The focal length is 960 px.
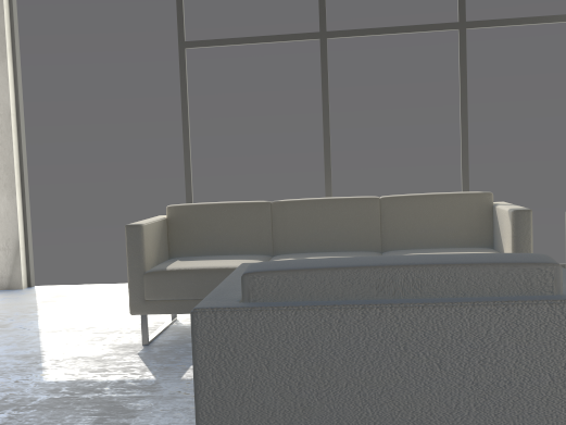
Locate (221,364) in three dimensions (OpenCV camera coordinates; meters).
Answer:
(-0.11, 0.28, 1.73)

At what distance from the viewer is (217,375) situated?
1.73 meters

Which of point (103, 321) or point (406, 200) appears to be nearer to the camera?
point (406, 200)

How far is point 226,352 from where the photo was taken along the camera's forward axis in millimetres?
1729

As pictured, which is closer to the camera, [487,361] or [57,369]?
[487,361]

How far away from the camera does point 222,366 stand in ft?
5.68

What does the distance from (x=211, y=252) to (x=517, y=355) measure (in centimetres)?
355

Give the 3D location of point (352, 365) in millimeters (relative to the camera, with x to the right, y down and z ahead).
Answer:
(122, 272, 1712)

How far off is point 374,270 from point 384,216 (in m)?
3.34

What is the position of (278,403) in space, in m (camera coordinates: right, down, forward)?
(-0.01, 0.34, 1.73)

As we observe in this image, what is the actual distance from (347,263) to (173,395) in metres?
1.95

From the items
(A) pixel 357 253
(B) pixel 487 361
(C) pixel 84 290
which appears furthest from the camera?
(C) pixel 84 290

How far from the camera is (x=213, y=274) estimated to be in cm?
455

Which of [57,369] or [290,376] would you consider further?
[57,369]

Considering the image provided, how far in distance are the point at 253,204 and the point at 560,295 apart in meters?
3.45

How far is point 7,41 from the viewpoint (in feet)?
23.0

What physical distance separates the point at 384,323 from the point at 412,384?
12 centimetres

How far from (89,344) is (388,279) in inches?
126

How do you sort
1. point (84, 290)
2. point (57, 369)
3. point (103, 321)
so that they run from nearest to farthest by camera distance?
point (57, 369), point (103, 321), point (84, 290)

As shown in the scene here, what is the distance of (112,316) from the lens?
5.58m

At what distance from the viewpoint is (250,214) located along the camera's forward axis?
513 cm

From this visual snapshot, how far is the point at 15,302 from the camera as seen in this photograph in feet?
20.9

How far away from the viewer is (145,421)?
321cm
